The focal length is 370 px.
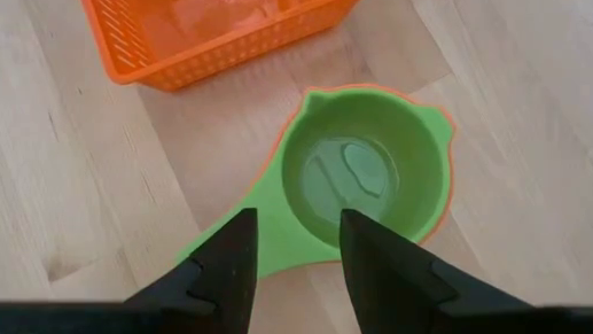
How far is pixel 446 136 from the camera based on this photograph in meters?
0.180

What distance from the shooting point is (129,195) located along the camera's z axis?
0.222m

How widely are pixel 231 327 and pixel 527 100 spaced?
0.823ft

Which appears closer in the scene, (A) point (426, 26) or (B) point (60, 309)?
(B) point (60, 309)

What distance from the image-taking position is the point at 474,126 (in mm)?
242

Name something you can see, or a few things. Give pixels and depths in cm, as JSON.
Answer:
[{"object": "green cup", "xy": [367, 176], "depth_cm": 22.0}, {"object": "orange cup", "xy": [446, 178], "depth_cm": 17.5}, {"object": "orange basket", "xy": [234, 9], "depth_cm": 24.4}]

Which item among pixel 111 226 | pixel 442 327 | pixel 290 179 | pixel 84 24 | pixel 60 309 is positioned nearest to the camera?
pixel 60 309

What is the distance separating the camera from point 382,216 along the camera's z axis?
21.2 centimetres

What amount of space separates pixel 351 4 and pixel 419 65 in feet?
0.208

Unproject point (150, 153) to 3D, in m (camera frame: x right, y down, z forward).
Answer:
(-0.091, -0.009, 0.227)

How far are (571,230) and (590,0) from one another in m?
0.153

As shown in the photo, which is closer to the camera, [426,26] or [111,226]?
[111,226]

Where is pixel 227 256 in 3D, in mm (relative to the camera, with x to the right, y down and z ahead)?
(-14, 18, 73)

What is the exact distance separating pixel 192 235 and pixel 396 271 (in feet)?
0.558

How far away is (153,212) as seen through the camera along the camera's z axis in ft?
0.725

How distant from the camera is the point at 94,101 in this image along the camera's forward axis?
0.230 meters

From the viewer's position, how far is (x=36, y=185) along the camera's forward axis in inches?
8.64

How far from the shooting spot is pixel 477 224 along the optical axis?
9.14 inches
